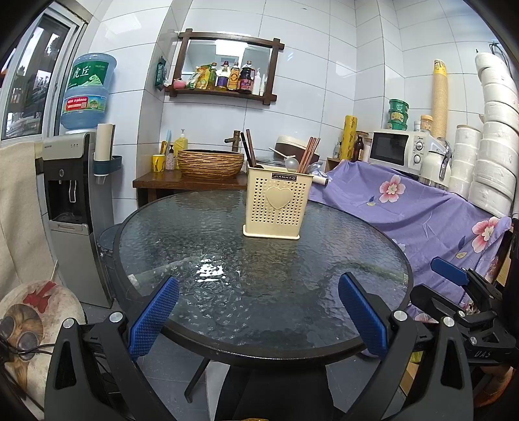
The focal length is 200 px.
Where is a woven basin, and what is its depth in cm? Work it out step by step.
Pixel: (210, 164)
Opposite edges: (208, 179), (210, 150)
Span in pixels = sqrt((210 - 208)^2 + (179 - 150)^2) = 29 px
True span ≈ 14.6 cm
Distance = focal length * true span / span in pixels = 200 * 14.6 / 29 = 100.7 cm
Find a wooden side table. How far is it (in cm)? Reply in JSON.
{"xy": [182, 181], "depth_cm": 91.5}
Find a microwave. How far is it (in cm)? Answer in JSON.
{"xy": [399, 151], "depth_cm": 88.5}
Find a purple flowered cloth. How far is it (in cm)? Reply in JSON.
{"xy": [422, 207], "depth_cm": 63.9}
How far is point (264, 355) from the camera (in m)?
0.174
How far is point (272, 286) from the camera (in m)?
0.301
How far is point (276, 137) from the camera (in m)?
1.376
